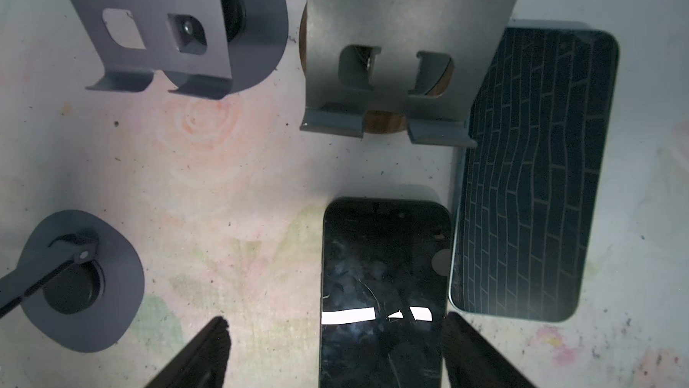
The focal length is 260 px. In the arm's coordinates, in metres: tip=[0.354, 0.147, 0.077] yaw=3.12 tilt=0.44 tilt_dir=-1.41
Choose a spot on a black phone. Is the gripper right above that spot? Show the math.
Black phone: pixel (383, 298)
Where the gripper would land: (337, 268)
Gap right in the picture ≈ 0.027 m
Gap up in the picture ≈ -0.016 m
Picture right, in the arm's axes = (cos(yaw), sin(yaw)) = (cos(3.12), sin(3.12)) = (-1.000, 0.022)
Picture up, in the arm's axes = (-sin(yaw), cos(yaw)) = (-0.022, -1.000)
Move = gap right * picture right + gap up * picture up = 0.027 * (-1.000, 0.022) + (-0.016) * (-0.022, -1.000) = (-0.027, 0.017) m
Goal = tip + move = (0.354, 0.147) + (-0.027, 0.017) = (0.327, 0.164) m
Distance to move = sqrt((-0.027)^2 + 0.017^2) = 0.032 m
Lined up (within 0.02 m)? 0.032 >= 0.02, so no
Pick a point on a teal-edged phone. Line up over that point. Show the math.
Teal-edged phone: pixel (531, 177)
Where the gripper would land: (337, 268)
Gap right in the picture ≈ 0.107 m
Gap up in the picture ≈ 0.048 m
Picture right, in the arm's axes = (cos(yaw), sin(yaw)) = (cos(3.12), sin(3.12)) = (-1.000, 0.022)
Picture up, in the arm's axes = (-sin(yaw), cos(yaw)) = (-0.022, -1.000)
Move = gap right * picture right + gap up * picture up = 0.107 * (-1.000, 0.022) + 0.048 * (-0.022, -1.000) = (-0.108, -0.046) m
Goal = tip + move = (0.354, 0.147) + (-0.108, -0.046) = (0.246, 0.101) m
Distance to move = sqrt((-0.108)^2 + (-0.046)^2) = 0.117 m
Lined up already (within 0.02 m)? 0.117 >= 0.02, so no
